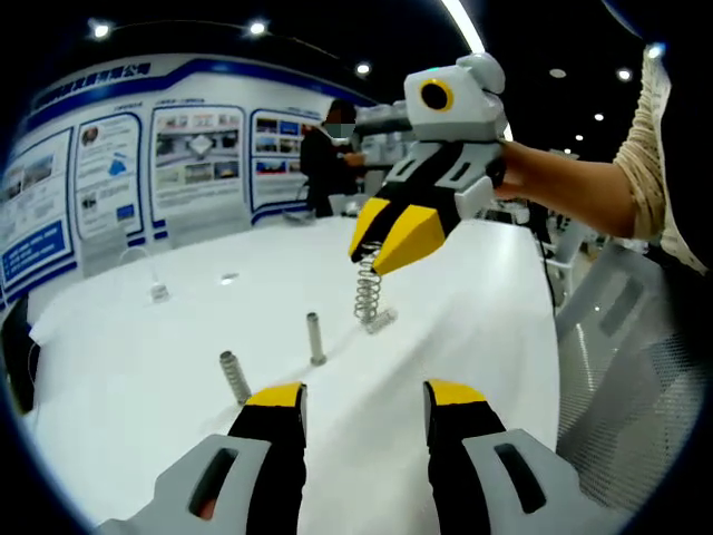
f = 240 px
Find a spring and give the pixel. If it isn't there, say "null".
column 232, row 376
Can you measure the point at column 173, row 322 to the point at column 365, row 386? Measure in inches. Tell me briefly.
About 12.2 inches apart.
